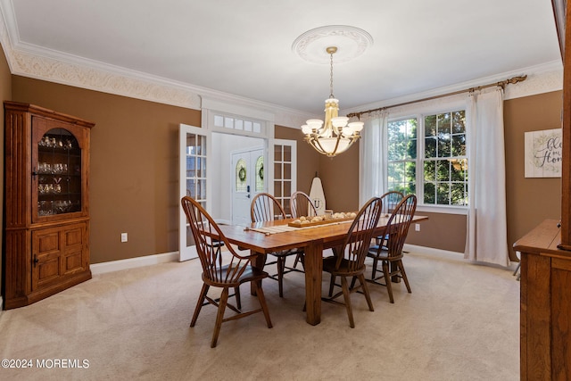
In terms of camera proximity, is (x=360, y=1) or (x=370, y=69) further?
(x=370, y=69)

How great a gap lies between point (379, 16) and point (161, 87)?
298cm

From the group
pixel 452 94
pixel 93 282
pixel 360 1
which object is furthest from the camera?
pixel 452 94

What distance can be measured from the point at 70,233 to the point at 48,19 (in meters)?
2.06

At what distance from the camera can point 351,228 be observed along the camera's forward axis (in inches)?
87.0

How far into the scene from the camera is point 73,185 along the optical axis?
10.5 ft

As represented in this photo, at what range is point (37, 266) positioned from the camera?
2740 mm

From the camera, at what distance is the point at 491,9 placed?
7.85ft

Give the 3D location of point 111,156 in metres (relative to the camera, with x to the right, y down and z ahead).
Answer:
(-2.19, -0.43, 3.64)

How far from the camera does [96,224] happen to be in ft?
11.6

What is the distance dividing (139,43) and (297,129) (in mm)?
3354

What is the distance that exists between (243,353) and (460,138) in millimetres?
4204

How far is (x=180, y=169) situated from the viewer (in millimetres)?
4086

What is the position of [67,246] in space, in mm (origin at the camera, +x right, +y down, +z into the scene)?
(-2315, 597, 3066)

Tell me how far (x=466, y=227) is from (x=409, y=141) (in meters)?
1.61

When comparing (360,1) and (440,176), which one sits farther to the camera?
(440,176)

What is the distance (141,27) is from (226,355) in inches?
113

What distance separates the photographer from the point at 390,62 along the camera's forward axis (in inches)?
134

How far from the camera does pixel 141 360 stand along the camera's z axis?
184 cm

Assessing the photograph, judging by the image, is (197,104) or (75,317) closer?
(75,317)

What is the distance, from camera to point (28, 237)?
8.73 ft

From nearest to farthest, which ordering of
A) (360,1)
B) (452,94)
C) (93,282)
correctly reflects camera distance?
(360,1)
(93,282)
(452,94)

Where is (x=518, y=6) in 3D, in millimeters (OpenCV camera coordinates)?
(1901, -1497, 2354)
